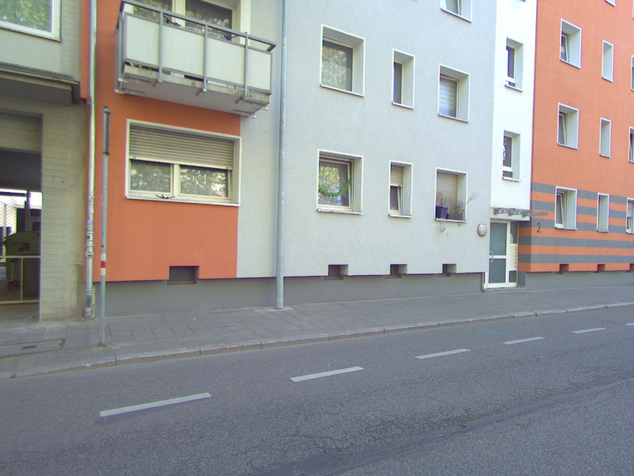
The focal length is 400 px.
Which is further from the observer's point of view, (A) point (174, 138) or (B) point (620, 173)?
(B) point (620, 173)

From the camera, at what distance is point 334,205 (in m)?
9.87

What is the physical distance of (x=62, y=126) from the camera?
671 centimetres

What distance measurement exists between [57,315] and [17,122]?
3310 mm

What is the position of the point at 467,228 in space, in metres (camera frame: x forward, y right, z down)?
(11.89, 4.35, -0.27)

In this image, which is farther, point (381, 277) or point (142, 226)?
point (381, 277)

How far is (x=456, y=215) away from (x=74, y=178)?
9.40 m

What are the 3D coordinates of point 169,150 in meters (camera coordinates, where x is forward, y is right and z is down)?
(7.76, -2.88, -1.64)

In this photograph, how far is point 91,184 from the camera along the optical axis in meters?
6.79

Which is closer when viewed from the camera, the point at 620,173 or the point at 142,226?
the point at 142,226

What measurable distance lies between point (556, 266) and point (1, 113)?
16.4 m

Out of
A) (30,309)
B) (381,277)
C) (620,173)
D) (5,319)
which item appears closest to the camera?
(5,319)

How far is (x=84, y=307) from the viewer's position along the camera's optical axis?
268 inches

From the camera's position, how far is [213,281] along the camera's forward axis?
26.7ft

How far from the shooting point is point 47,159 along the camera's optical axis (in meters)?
6.59

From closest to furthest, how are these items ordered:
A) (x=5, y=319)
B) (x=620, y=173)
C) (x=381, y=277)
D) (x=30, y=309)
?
1. (x=5, y=319)
2. (x=30, y=309)
3. (x=381, y=277)
4. (x=620, y=173)

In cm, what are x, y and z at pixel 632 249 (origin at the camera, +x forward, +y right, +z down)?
(1726, 1307, 46)

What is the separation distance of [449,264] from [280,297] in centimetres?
546

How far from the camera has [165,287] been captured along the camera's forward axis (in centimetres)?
762

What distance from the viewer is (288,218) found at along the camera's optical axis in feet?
28.9

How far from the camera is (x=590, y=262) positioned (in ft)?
51.0

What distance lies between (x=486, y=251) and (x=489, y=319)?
454 cm

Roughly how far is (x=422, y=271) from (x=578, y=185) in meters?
8.06
